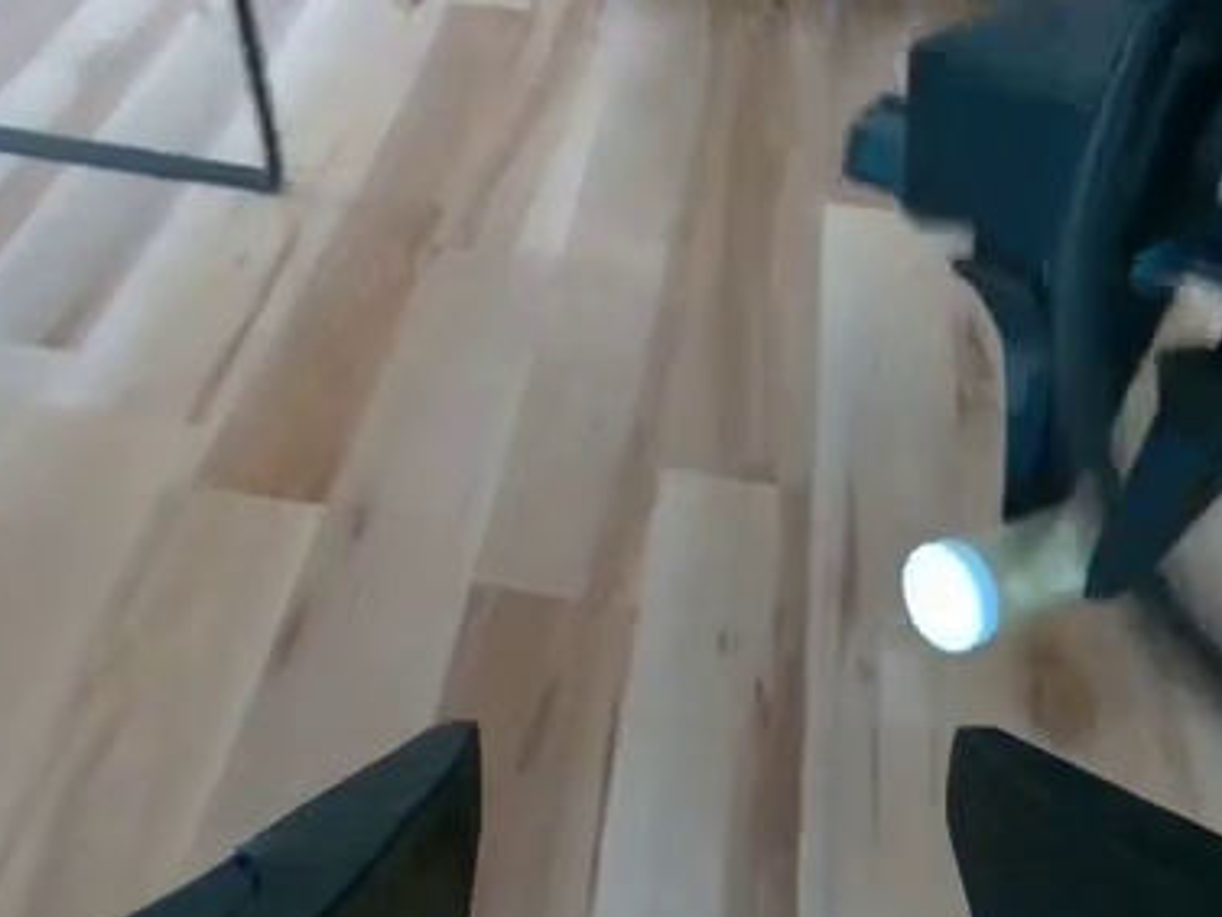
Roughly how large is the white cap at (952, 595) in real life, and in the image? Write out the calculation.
True size ~ 2.7 cm
Edges: (952, 541), (952, 651)
Size in the image = 651 - 541 = 110 px
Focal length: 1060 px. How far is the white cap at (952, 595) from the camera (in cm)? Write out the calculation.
Depth = focal length * true size / size in the image = 1060 * 2.7 / 110 = 26.0 cm
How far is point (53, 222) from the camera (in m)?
0.346
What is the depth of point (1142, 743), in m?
0.257
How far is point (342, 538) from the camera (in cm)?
27.6
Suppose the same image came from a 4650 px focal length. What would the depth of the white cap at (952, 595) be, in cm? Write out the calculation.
Depth = focal length * true size / size in the image = 4650 * 2.7 / 110 = 114.1 cm
